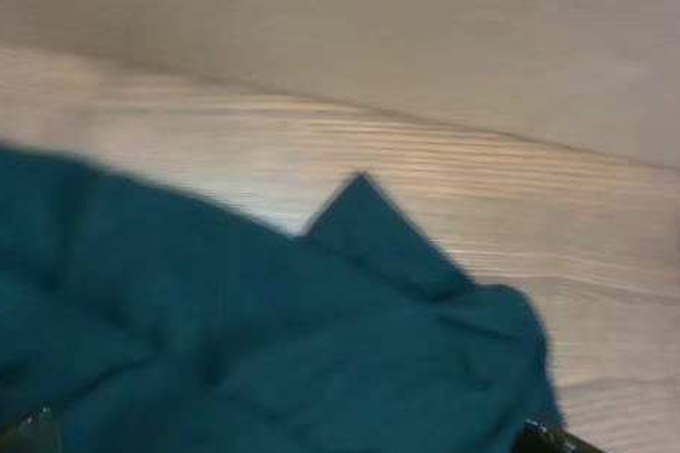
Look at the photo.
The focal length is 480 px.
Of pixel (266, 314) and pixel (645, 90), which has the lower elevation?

Pixel (266, 314).

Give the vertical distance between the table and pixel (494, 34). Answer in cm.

13.2 cm.

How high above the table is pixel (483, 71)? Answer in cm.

9.0 cm.

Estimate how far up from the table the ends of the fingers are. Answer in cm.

27.0 cm.

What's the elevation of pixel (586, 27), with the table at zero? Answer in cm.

16.0 cm.

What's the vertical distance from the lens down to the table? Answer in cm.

36.6 cm.

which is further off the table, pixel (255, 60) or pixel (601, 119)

Pixel (601, 119).

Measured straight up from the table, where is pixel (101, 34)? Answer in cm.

3.7 cm.

